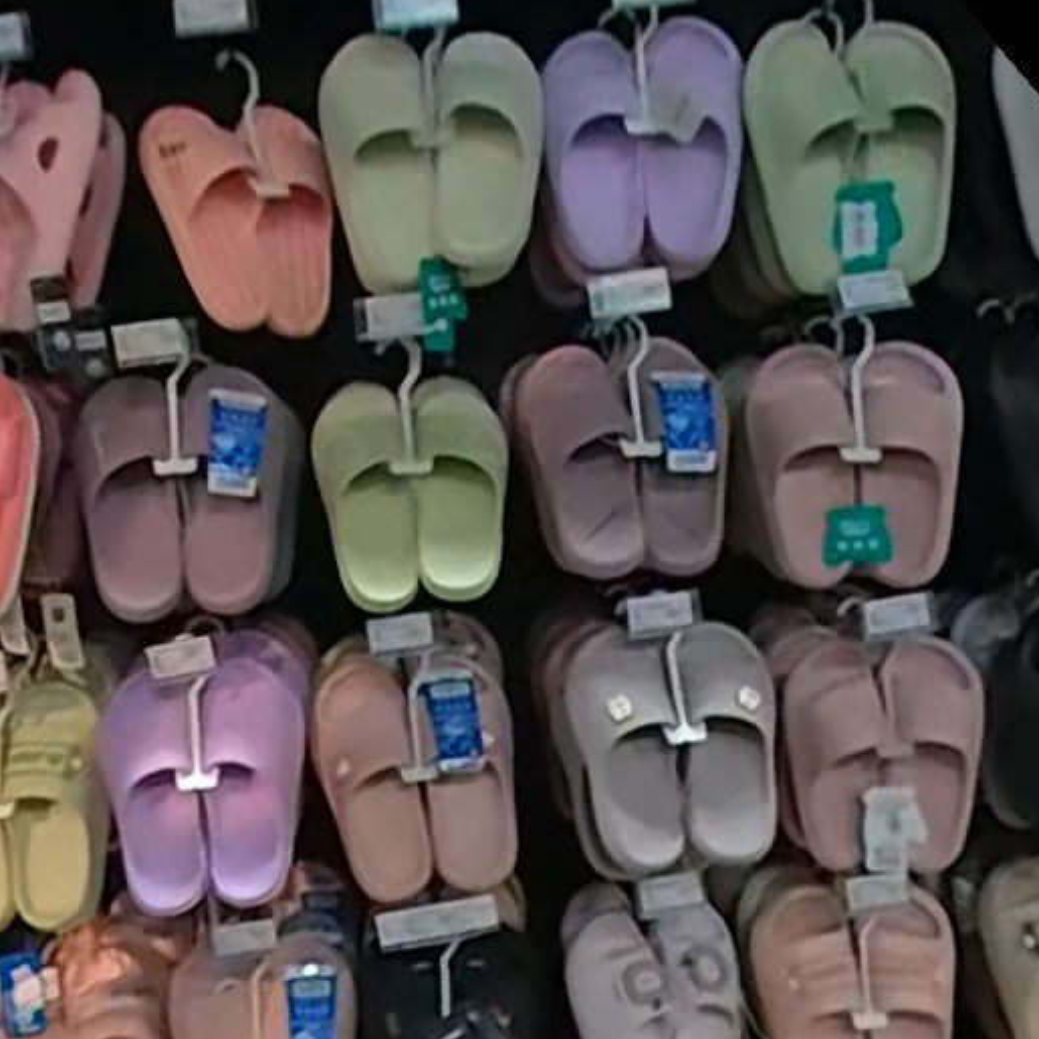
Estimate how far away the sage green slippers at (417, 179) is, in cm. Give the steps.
Endpoints: (382, 33), (382, 294)
Actual span ≈ 28.1 cm
Apparent span = 294 - 33 = 261 px
Focal length ≈ 1220 px
Distance from the camera = focal length · actual span / apparent span = 1220 · 28.1 / 261 = 131.3 cm
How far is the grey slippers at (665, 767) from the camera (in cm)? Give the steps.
Endpoints: (617, 626), (618, 880)
Actual span ≈ 27.9 cm
Apparent span = √((618 - 617)² + (880 - 626)²) = 254 px
Distance from the camera = focal length · actual span / apparent span = 1220 · 27.9 / 254 = 134.0 cm
